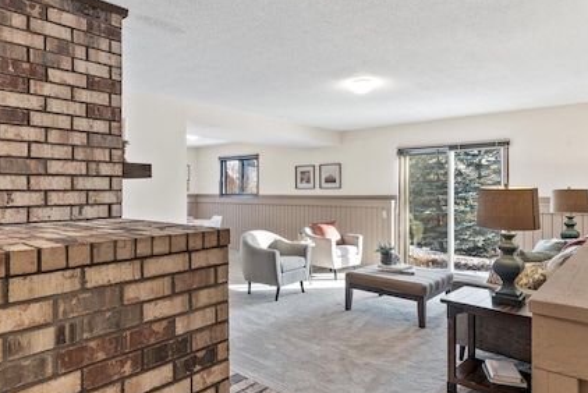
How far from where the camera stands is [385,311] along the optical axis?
4529mm

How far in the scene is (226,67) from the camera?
3.54m

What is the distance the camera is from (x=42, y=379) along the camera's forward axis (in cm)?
111

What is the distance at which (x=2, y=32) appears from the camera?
1.76m

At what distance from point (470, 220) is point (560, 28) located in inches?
147

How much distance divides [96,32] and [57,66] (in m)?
0.32

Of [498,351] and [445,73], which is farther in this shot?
[445,73]

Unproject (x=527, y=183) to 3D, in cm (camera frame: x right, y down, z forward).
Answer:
(292, -17, 564)

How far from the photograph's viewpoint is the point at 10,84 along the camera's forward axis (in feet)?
5.80

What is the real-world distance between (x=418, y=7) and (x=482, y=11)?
0.39 m

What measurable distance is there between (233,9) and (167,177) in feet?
7.62

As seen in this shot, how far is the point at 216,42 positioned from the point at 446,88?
250cm

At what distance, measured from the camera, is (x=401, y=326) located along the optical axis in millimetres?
4055

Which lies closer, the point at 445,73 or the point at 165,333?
the point at 165,333

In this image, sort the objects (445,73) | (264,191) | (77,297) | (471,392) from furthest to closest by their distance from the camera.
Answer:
1. (264,191)
2. (445,73)
3. (471,392)
4. (77,297)

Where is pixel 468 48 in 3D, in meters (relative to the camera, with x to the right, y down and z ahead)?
(1.24, -1.06, 3.15)

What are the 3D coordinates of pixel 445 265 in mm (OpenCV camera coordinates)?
(2167, 994, 6404)

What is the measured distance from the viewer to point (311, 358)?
3.26 m

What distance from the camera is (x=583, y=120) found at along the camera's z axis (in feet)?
17.2

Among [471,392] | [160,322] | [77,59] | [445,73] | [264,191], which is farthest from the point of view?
[264,191]

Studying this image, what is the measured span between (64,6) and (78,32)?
0.14 metres

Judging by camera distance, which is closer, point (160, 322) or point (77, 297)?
point (77, 297)

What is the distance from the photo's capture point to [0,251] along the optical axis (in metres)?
1.03
